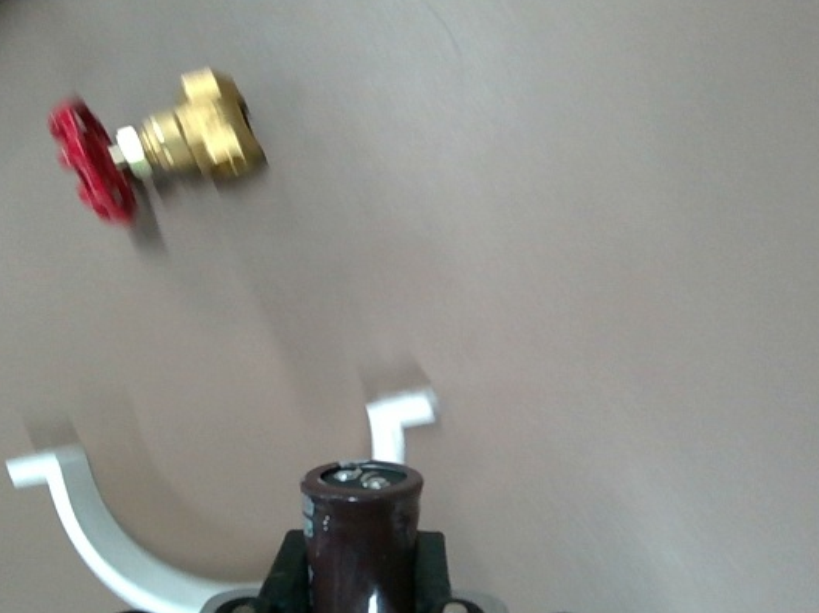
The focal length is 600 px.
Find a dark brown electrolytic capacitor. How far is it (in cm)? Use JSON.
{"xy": [361, 581], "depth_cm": 12.9}
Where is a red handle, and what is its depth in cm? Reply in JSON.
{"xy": [93, 160], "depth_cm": 23.6}
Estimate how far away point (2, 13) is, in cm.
27.5
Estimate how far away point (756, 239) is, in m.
0.246
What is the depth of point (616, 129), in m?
0.248
